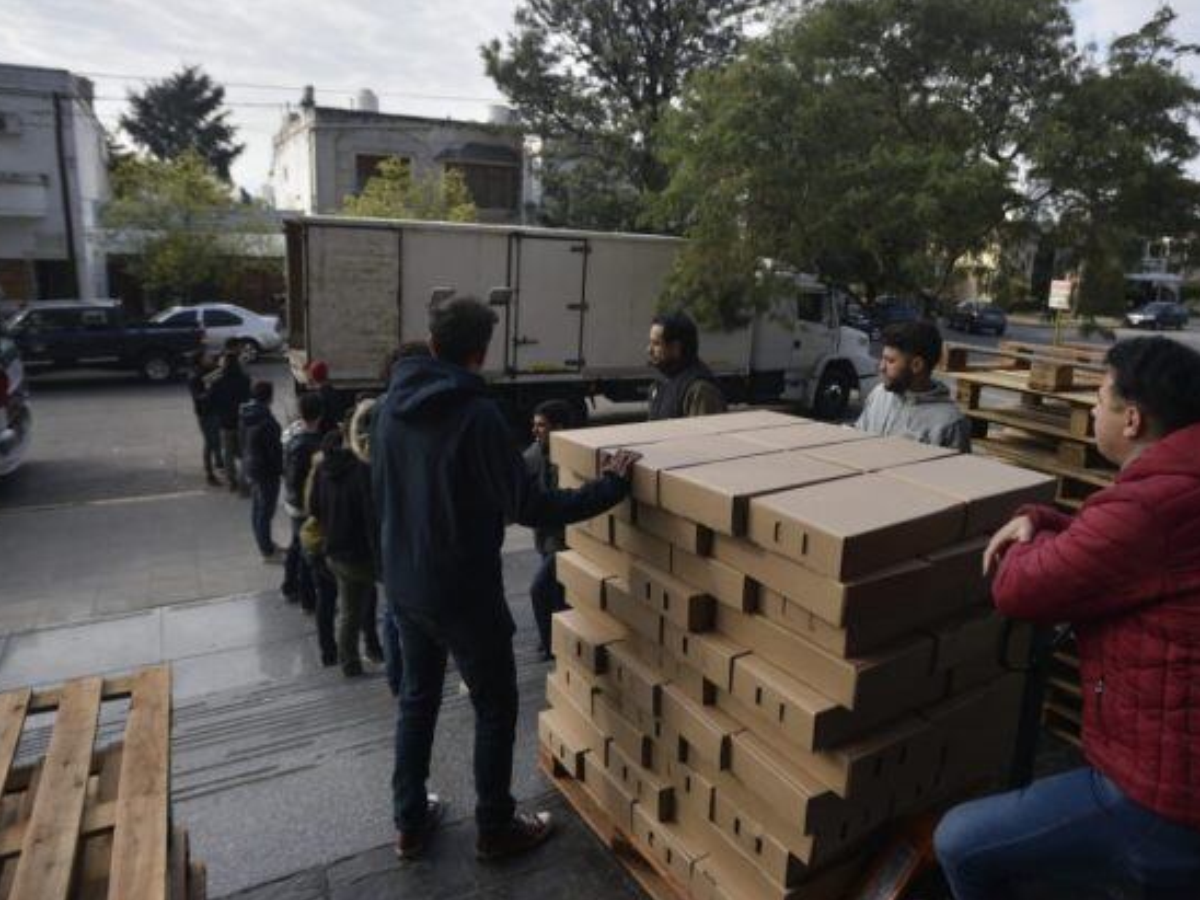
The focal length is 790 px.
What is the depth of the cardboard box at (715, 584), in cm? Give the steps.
Endpoints: (672, 557), (756, 601)
Real span ≈ 30.5 cm
Span in the image = √((756 − 672)² + (601 − 557)²) = 95 px
Depth = focal length × real span / span in the image = 790 × 30.5 / 95 = 253.6 cm
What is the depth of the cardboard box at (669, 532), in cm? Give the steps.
Endpoints: (626, 507), (712, 550)
Real span ≈ 32.5 cm
Span in the image = √((712 − 626)² + (550 − 507)²) = 96 px
Depth = focal length × real span / span in the image = 790 × 32.5 / 96 = 267.4 cm
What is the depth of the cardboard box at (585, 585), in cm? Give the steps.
Endpoints: (575, 552), (575, 608)
Real span ≈ 23.3 cm
Span in the image = 608 − 552 = 56 px
Depth = focal length × real span / span in the image = 790 × 23.3 / 56 = 328.7 cm
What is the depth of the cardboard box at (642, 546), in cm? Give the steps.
Endpoints: (612, 528), (672, 561)
Real span ≈ 24.9 cm
Span in the image = √((672 − 612)² + (561 − 528)²) = 68 px
Depth = focal length × real span / span in the image = 790 × 24.9 / 68 = 289.3 cm
